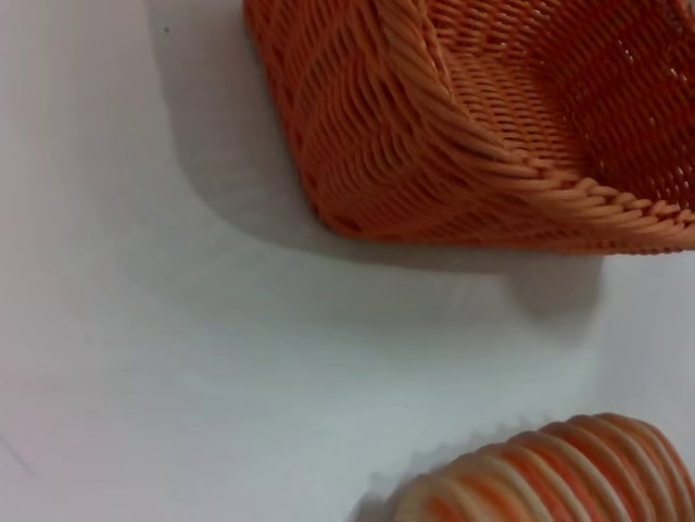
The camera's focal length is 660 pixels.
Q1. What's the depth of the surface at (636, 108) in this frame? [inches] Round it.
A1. 16 inches

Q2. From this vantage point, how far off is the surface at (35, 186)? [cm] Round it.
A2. 21 centimetres

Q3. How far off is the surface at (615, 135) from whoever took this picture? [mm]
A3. 414 millimetres

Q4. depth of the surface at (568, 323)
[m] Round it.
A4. 0.34 metres

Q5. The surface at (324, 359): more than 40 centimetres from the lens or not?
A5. no

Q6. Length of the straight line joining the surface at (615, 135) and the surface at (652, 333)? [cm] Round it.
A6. 12 centimetres

